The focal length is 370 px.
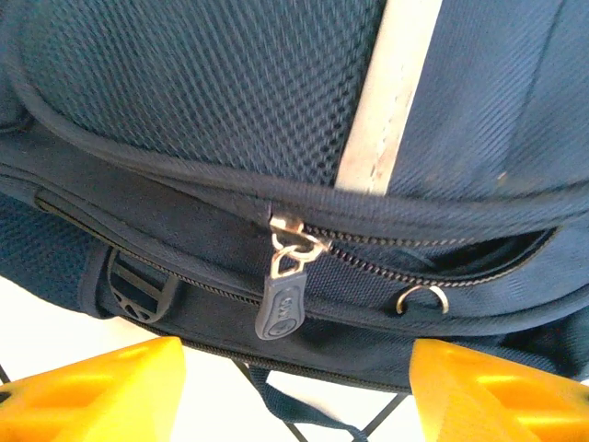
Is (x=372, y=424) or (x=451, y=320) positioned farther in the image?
(x=372, y=424)

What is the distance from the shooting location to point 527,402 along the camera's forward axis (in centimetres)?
7.0

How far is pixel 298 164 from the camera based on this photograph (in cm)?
7.3

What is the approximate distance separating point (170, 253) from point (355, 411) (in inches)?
4.90

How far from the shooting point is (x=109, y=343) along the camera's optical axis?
0.625ft

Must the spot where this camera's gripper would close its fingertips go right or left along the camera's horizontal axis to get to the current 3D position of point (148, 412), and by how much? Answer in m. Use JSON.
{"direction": "left", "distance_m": 0.031}

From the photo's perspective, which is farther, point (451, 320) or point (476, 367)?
point (451, 320)

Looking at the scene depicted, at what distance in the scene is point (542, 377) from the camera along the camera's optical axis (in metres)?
0.070

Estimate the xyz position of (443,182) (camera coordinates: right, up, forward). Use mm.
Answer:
(30, 8, 71)

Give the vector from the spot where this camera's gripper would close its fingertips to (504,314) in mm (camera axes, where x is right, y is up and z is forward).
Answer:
(55, 10, 1)

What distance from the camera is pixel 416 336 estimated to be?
10.6 cm

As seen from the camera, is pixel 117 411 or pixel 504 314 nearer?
pixel 117 411

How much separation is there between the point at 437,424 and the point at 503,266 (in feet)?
0.128

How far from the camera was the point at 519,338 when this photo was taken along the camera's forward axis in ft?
0.361

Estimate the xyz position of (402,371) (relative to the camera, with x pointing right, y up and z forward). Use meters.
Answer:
(0.036, -0.048, 0.118)

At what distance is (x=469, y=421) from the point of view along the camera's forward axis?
65 mm

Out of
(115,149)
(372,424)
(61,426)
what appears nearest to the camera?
(61,426)

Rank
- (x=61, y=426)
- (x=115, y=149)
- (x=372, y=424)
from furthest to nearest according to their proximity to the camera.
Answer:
(x=372, y=424) > (x=115, y=149) > (x=61, y=426)

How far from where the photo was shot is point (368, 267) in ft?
0.289

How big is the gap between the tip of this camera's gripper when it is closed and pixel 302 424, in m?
0.100

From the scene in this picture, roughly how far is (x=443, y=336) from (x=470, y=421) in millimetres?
35

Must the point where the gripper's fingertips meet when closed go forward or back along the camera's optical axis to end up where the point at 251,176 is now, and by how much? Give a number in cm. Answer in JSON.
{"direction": "back", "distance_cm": 1.9}

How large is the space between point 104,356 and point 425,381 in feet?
0.240

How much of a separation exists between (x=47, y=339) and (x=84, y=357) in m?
0.024

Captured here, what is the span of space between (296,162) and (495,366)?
0.058m

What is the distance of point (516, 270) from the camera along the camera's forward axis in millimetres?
86

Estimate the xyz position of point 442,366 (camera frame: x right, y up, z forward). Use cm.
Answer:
(3.1, -3.0, 7.6)
